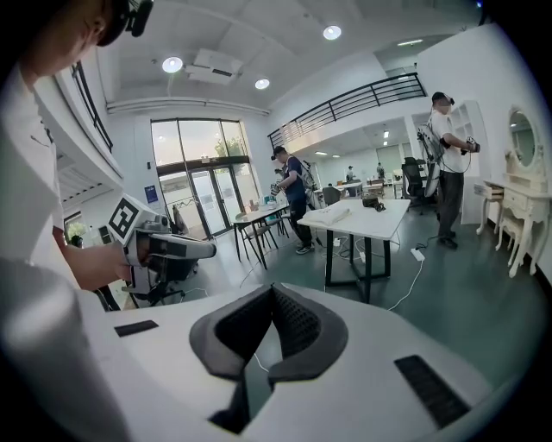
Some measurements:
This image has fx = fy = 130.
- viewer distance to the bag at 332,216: 2.8ft.
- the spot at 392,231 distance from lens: 1.6ft.
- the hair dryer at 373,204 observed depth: 2.8ft.
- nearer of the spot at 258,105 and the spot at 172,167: The spot at 172,167.
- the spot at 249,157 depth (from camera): 17.1ft.
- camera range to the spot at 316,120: 13.4ft.
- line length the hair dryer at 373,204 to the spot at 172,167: 16.0ft.
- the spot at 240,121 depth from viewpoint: 16.1ft.
